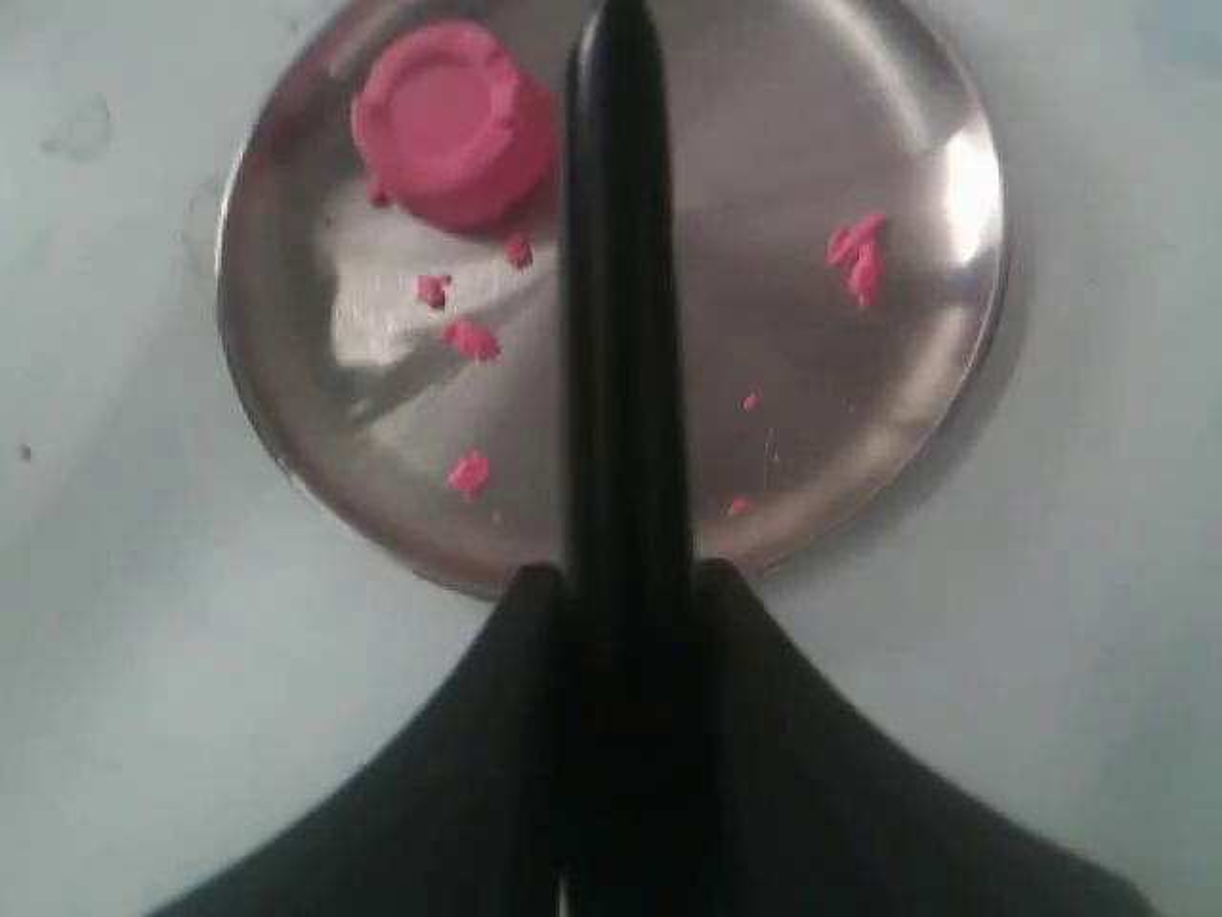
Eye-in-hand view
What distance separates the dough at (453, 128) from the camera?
31.7 centimeters
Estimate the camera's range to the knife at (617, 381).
10.7 centimeters
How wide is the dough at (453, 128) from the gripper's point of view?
7.3 centimeters
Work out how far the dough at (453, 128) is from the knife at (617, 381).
23.6 centimeters
